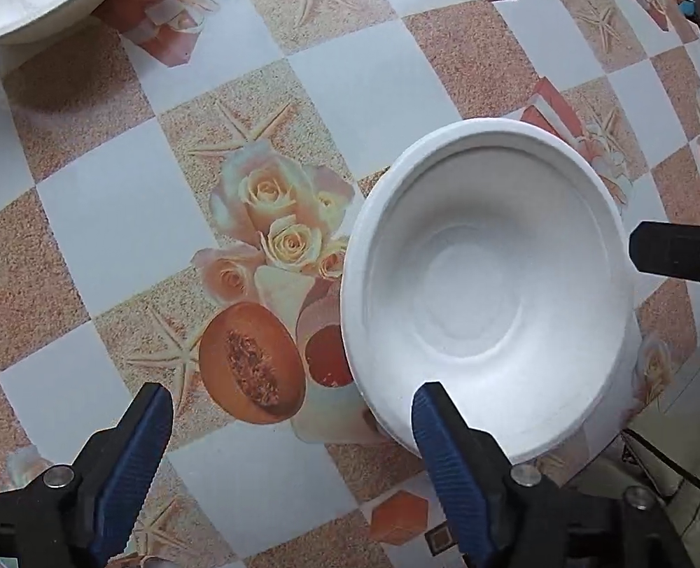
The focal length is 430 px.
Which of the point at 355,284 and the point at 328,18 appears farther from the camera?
the point at 328,18

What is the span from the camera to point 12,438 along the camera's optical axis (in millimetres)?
137

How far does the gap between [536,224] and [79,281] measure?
0.188m

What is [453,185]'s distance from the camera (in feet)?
0.509

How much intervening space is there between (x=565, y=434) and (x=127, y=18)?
0.816ft

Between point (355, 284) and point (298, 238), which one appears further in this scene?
point (298, 238)

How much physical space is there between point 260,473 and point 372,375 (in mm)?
76

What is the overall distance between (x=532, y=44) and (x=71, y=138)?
0.749 feet

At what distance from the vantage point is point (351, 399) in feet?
0.556

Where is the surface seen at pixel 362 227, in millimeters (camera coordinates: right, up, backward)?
(4, 16, -122)

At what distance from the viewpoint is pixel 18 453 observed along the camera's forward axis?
0.137 m

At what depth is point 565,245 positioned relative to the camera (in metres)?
0.165

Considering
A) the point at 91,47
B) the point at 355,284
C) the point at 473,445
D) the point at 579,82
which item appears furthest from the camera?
the point at 579,82

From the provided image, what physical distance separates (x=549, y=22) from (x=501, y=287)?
0.516 ft

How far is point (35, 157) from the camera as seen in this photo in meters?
0.138

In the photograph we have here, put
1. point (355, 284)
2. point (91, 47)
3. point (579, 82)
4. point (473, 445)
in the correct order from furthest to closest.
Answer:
point (579, 82) > point (91, 47) > point (355, 284) > point (473, 445)

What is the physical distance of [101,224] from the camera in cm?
14.6

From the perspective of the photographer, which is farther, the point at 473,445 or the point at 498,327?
the point at 498,327

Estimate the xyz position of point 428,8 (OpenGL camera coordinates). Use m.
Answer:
(0.042, 0.132, -0.176)

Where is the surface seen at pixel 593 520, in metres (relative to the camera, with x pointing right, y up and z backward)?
(0.050, -0.046, -0.066)

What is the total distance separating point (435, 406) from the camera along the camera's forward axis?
9.9 centimetres

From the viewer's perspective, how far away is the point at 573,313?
166 mm

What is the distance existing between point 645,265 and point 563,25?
0.529 ft
